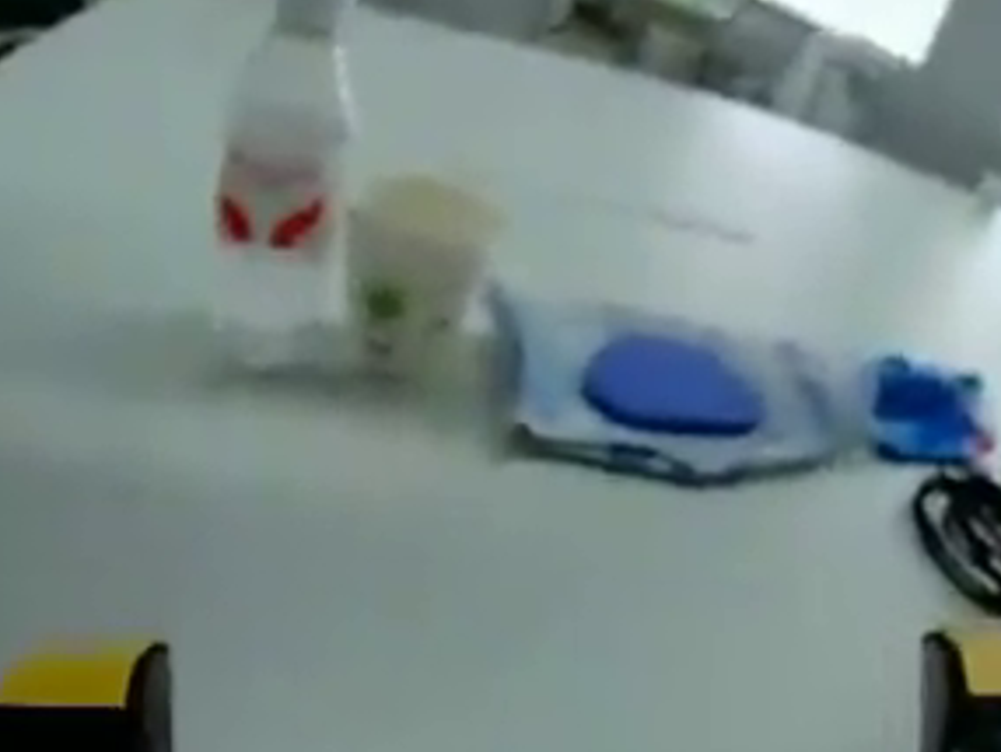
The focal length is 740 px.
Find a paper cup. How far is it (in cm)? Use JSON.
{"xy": [425, 232], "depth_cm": 30.8}
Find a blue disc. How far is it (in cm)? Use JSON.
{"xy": [656, 382], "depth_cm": 39.4}
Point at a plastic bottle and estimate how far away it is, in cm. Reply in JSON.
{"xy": [292, 120], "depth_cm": 26.9}
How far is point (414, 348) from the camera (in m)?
0.34
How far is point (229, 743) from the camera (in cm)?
18.6
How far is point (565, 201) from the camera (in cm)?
60.5
